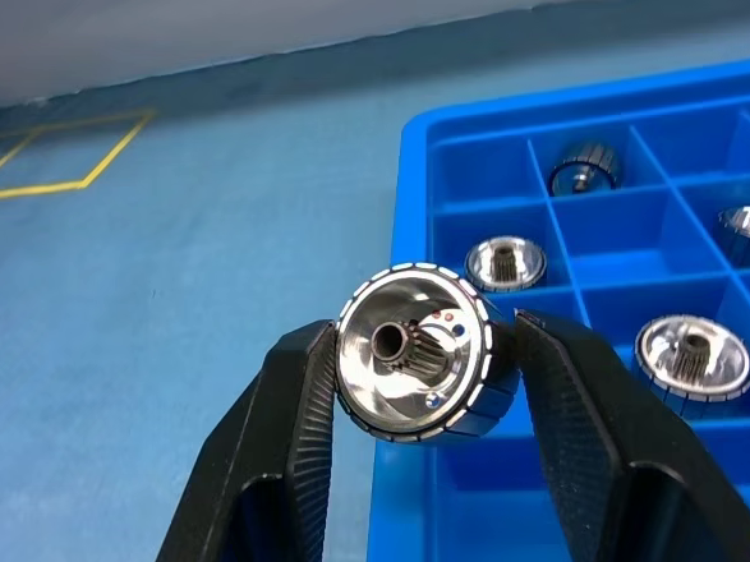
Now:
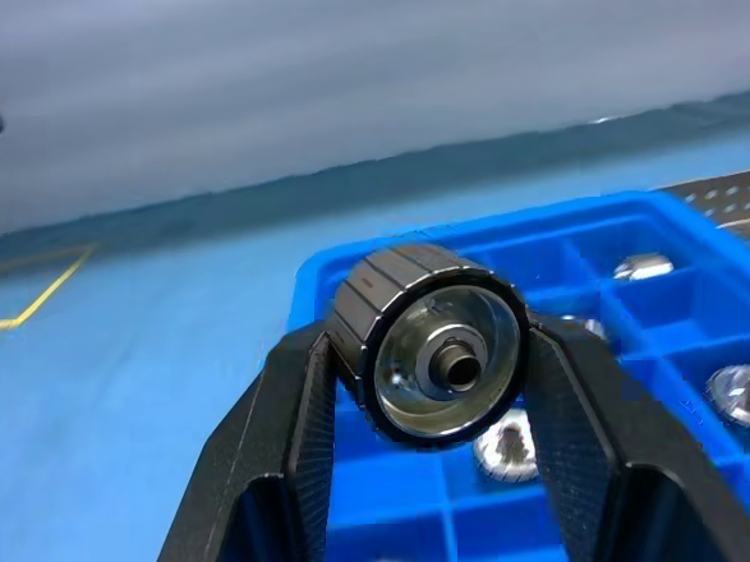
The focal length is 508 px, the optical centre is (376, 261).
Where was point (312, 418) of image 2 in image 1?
on the gripper
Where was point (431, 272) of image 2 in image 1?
moved
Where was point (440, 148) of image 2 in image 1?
[544, 8]
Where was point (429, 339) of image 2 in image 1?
moved
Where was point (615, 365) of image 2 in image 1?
on the gripper
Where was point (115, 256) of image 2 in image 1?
[178, 119]
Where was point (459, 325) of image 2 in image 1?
moved
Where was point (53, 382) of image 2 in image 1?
[121, 247]
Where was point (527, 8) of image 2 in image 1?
out of view
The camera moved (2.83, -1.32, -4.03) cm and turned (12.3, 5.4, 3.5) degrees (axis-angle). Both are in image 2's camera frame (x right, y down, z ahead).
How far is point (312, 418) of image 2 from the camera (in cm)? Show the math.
Match in image 1: it moves with the camera, so can't triangulate
Depth by eye ≈ 7.4 cm
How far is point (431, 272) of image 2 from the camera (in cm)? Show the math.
Match in image 1: it moved, so can't triangulate
Depth by eye ≈ 8.9 cm
